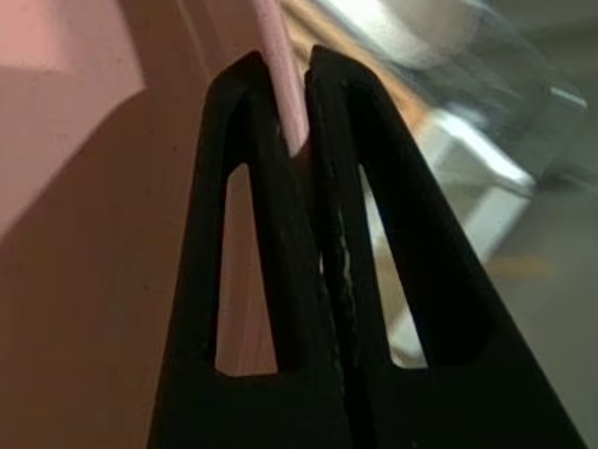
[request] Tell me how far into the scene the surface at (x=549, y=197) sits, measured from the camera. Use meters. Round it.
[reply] Roughly 0.68 m from the viewpoint.
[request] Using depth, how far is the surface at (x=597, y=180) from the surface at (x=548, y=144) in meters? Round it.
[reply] Looks like 0.06 m.
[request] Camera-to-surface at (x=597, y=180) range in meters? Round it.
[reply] It's about 0.66 m away.
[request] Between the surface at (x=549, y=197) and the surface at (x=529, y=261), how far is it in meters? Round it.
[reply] Roughly 0.06 m in a straight line.
